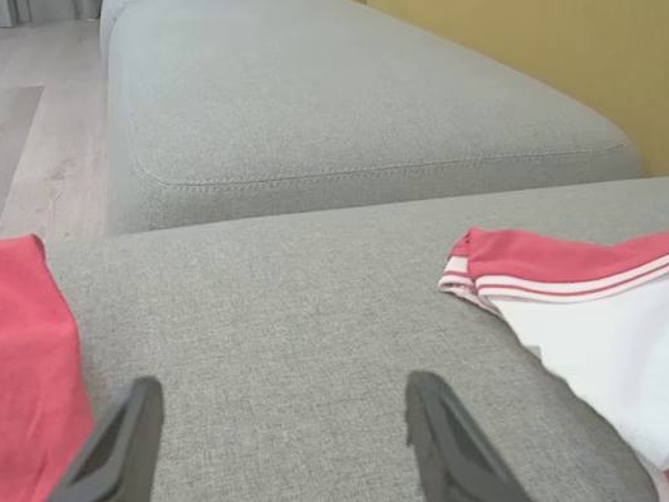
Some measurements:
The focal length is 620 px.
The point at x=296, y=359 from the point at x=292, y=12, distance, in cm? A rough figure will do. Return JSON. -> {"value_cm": 104}
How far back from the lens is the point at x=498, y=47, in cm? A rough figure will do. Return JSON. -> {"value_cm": 104}
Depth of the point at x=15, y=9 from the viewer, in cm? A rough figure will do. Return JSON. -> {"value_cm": 325}
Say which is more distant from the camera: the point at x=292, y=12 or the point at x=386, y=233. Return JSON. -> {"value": "point at x=292, y=12"}
